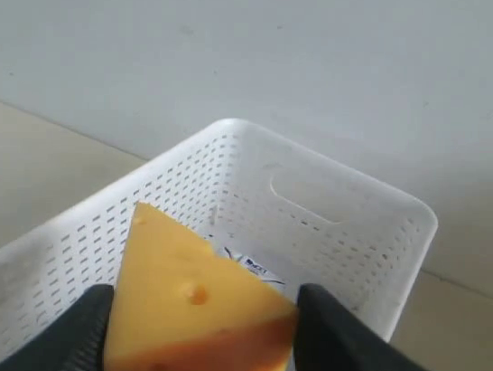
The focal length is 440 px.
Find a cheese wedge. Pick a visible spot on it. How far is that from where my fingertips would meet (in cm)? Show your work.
Where the fingertips would meet: pixel (209, 317), depth: about 12.0 cm
Cheese wedge: pixel (199, 333), depth: about 9.8 cm
Ahead = object depth - fingertip depth = 9.8 - 12.0 = -2.2 cm
Right of the fingertips: about -0.2 cm
Down from the fingertips: about -0.3 cm
Total distance = sqrt(ahead^2 + right^2 + down^2) = sqrt((-2.2)^2 + (-0.2)^2 + (-0.3)^2) = 2.2 cm
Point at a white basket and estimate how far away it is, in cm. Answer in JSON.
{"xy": [344, 228], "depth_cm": 28.8}
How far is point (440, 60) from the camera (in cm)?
26.7
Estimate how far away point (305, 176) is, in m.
0.292
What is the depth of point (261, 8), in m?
0.291
